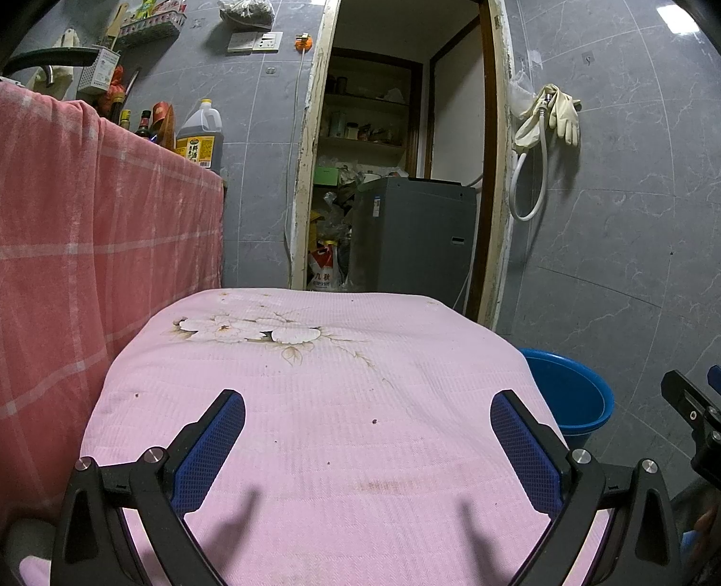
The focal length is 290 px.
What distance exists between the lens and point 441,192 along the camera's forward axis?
128.8 cm

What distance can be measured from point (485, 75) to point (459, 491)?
1.43 meters

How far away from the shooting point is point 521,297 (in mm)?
1028

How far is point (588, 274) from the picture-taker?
0.71m

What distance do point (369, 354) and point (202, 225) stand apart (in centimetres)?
50.0

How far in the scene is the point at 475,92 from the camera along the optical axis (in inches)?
50.64

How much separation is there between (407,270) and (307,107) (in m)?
0.83

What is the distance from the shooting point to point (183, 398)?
0.574 ft

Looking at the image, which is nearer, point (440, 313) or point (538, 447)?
point (538, 447)

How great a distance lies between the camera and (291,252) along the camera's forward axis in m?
0.85

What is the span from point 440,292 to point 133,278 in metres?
1.30

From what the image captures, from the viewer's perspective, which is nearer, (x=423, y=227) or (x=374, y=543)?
(x=374, y=543)

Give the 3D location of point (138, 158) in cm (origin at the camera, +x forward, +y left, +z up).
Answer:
(25.5, 27.6, 17.2)

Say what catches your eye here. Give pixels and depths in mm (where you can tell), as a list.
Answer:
- grey washing machine [411,235]: 1292 mm
- pink flowered cloth [315,416]: 180 mm
- red checked cloth [77,226]

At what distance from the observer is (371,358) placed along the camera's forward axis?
0.839 feet

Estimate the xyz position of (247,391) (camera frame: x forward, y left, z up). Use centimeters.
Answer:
(19.8, 8.5, -7.2)

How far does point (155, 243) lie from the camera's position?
0.35m

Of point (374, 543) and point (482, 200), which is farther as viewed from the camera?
point (482, 200)
